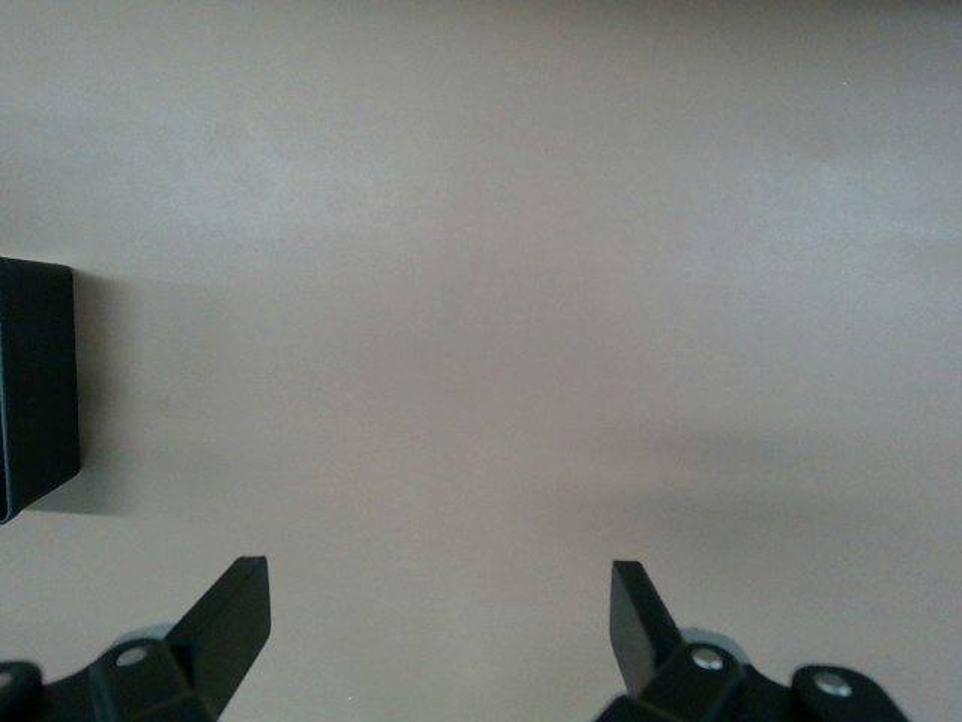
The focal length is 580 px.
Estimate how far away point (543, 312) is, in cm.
58.1
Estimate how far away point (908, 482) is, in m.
0.604
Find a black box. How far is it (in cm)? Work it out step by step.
Pixel: (38, 346)
Opposite edges: (39, 263), (39, 497)
Span in the image = 497 - 263 = 234 px
Actual span ≈ 21.8 cm
Distance = focal length * actual span / span in the image = 580 * 21.8 / 234 = 54.0 cm
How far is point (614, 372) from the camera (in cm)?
59.0
